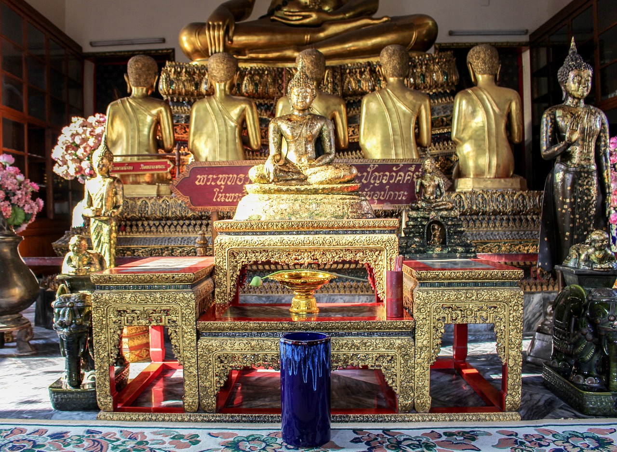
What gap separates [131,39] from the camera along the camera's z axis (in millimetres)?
7383

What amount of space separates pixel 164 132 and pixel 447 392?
4.17 metres

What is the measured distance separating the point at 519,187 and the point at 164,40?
16.3 feet

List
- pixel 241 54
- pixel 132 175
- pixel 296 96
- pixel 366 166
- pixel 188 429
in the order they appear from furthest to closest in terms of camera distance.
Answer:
pixel 241 54, pixel 132 175, pixel 366 166, pixel 296 96, pixel 188 429

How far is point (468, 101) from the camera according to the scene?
210 inches

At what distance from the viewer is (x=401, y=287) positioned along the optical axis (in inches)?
98.3

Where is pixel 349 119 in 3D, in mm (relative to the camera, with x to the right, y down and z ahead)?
(511, -1326, 6848)

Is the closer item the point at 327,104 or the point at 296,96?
the point at 296,96

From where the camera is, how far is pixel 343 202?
3053mm

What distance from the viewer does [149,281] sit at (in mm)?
2391

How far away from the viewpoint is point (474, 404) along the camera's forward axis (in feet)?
8.57

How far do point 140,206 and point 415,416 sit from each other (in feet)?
10.8

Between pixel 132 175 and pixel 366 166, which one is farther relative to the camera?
pixel 132 175

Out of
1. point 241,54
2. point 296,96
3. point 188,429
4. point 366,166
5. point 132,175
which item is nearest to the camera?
point 188,429

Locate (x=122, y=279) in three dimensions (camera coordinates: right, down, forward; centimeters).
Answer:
(-81, 23, 240)

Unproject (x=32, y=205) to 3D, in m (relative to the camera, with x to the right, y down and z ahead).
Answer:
(-2.11, -0.16, 4.22)

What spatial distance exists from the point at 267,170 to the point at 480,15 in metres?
5.14

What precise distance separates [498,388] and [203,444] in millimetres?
1585

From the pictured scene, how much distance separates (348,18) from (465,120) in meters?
2.41

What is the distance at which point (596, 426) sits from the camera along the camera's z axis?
7.64 ft

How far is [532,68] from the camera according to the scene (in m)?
7.09

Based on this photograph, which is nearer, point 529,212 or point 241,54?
point 529,212

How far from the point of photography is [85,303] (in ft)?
8.61
